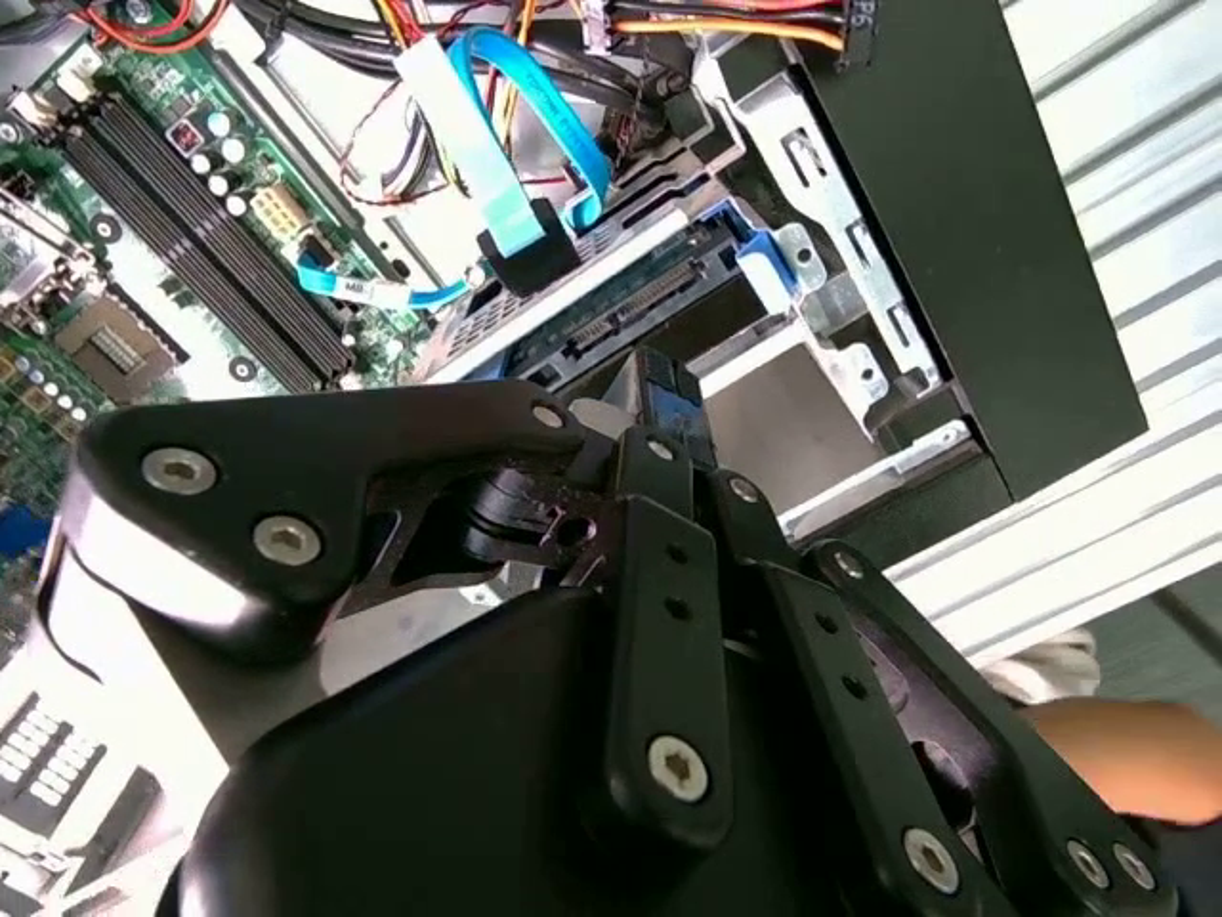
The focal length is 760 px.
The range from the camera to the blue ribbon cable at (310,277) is 27.1 centimetres.
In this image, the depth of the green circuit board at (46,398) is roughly 33.4 centimetres.
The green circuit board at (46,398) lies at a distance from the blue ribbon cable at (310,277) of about 16.2 centimetres.
